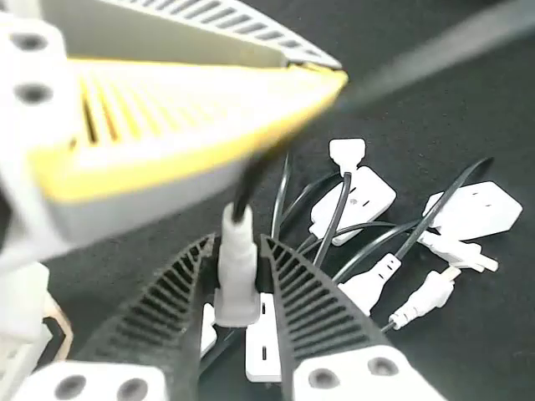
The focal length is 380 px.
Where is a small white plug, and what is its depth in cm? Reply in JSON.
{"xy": [236, 301], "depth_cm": 12.3}
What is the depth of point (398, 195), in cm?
26.0
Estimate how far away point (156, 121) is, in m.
0.063
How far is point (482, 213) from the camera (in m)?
0.231
